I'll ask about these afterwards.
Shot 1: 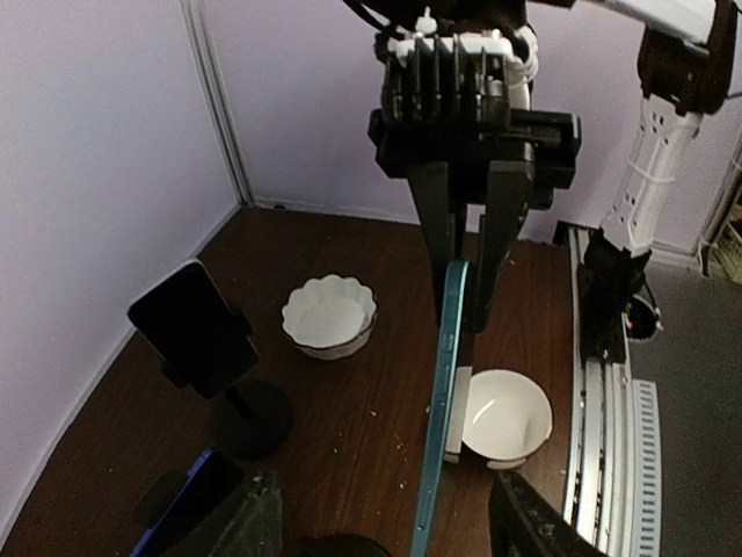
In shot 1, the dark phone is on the left.
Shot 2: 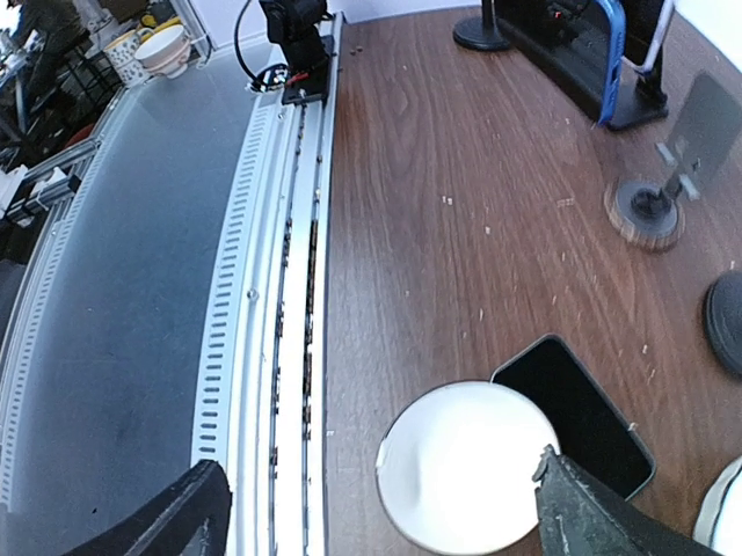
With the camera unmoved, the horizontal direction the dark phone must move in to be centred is left.
